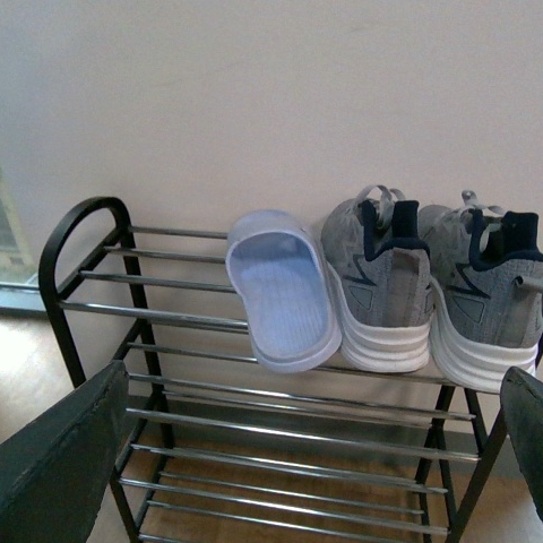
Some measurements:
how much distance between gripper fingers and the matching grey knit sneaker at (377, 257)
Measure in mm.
263 mm
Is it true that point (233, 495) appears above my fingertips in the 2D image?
no
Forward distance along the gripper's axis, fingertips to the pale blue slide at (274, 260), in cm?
36.6 cm
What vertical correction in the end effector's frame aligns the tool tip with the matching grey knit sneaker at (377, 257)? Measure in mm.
93 mm down
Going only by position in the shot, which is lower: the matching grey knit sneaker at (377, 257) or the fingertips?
the fingertips
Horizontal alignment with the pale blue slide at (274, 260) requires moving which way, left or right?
left
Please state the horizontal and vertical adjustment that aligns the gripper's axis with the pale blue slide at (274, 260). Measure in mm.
14 mm left, then 165 mm down
